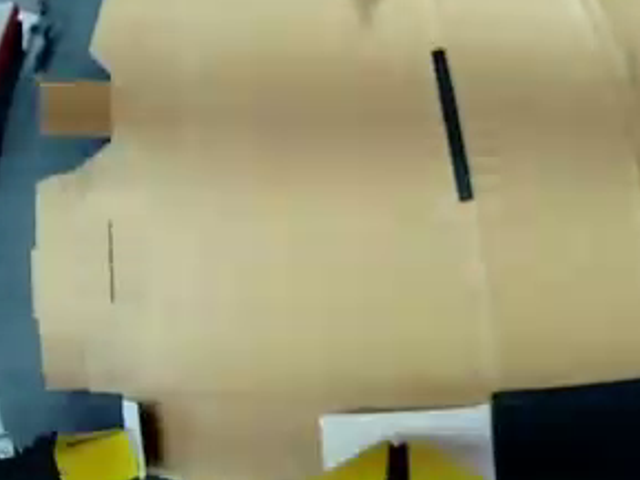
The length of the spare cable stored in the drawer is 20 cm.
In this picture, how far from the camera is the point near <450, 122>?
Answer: 0.111 m
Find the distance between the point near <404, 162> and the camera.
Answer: 0.119 m
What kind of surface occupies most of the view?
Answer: Most of the view is occupied by a flat, tan surface that looks like cardboard.
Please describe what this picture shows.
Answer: The picture shows a large, flat, tan sheet resembling cardboard with a narrow black strip on it, a grey-blue area at the left, and yellow, white and black items along the bottom edge.
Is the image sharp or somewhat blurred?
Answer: The image is somewhat blurred, with soft edges and little fine detail.
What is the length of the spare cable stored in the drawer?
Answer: The spare cable stored in the drawer is 20 cm long.
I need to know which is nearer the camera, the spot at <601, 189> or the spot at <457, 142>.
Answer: The spot at <601, 189>
